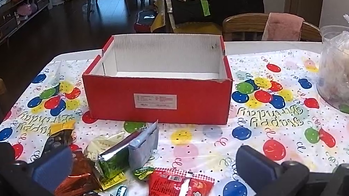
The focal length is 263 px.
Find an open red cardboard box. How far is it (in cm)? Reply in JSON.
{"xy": [157, 100], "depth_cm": 49.5}
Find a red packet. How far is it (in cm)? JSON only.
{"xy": [178, 195], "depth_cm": 34.3}
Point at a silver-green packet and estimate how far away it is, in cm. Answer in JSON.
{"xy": [126, 153], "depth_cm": 41.0}
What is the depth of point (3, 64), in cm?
256.1
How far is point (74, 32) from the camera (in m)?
3.22
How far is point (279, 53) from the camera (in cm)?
75.0
